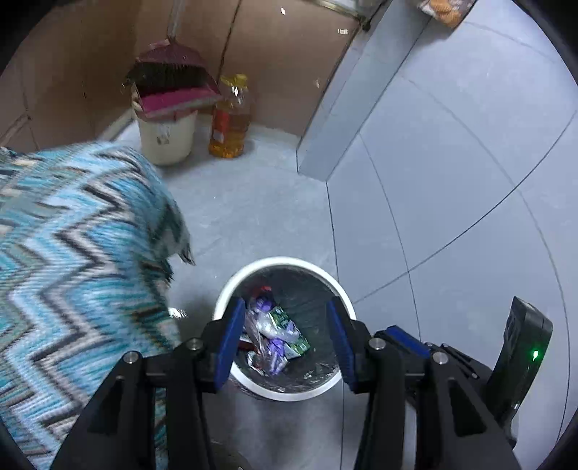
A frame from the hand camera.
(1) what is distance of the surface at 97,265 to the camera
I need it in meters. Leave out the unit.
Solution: 0.101
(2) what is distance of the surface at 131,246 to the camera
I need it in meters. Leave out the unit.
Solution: 0.130
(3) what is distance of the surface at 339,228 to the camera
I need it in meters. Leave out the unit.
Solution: 0.797
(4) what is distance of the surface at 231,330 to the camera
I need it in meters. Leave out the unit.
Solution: 0.091
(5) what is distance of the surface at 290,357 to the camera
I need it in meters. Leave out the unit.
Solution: 0.450
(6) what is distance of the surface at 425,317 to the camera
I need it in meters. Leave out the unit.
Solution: 0.360
